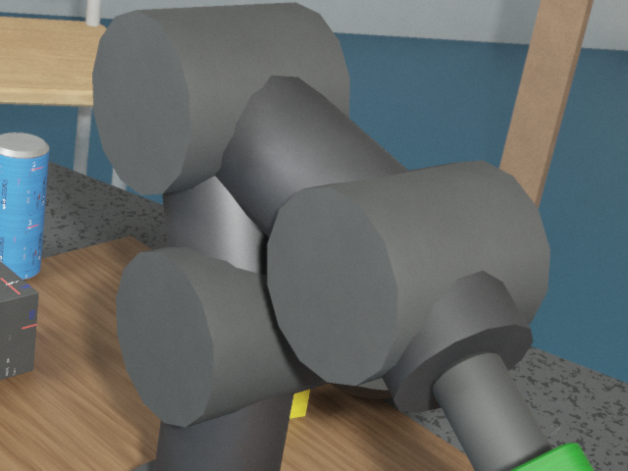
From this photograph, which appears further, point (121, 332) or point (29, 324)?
point (29, 324)

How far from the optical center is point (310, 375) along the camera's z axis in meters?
0.754

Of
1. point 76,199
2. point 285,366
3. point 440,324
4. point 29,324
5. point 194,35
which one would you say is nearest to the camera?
point 440,324

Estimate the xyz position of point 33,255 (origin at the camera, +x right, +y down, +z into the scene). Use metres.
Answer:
(-0.264, 0.019, 1.139)

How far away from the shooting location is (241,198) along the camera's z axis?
70.1cm

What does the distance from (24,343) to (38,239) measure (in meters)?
0.167

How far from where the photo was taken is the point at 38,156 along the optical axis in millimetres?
1093

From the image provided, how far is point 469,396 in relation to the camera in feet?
2.043

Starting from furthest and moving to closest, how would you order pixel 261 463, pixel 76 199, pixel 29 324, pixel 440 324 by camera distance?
pixel 76 199 → pixel 29 324 → pixel 261 463 → pixel 440 324

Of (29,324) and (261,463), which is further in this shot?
(29,324)

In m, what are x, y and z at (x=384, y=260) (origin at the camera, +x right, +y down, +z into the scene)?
(0.035, 0.013, 0.610)

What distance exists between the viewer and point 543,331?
257.8 cm

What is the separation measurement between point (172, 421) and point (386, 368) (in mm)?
171

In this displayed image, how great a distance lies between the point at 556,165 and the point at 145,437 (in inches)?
107.11

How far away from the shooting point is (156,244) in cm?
126.1

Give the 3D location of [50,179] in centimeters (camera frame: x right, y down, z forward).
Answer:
(-29.8, -6.4, 136.5)

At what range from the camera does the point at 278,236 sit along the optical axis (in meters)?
0.675

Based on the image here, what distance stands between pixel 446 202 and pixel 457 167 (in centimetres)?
4.7

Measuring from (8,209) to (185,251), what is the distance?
43.4cm

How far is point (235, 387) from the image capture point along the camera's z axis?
2.331ft

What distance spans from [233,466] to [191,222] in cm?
16.2

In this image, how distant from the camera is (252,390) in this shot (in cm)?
72.4

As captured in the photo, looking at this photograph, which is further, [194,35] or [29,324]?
[29,324]
